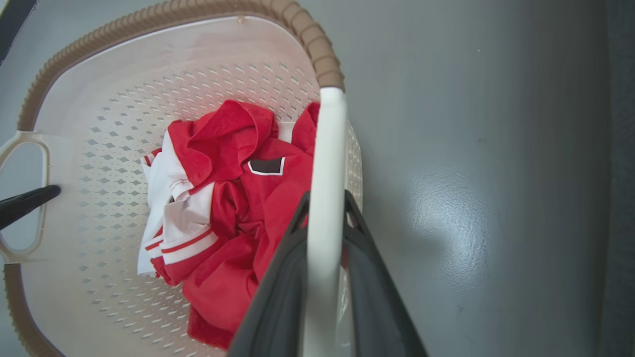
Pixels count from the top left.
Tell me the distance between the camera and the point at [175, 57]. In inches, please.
6.9 in
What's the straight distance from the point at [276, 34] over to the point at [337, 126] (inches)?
3.4 in
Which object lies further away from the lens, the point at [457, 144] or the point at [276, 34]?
the point at [457, 144]
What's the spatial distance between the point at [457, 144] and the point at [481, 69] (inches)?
2.7 in
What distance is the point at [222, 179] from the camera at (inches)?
8.9 in
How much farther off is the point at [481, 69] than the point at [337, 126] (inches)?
4.7 in
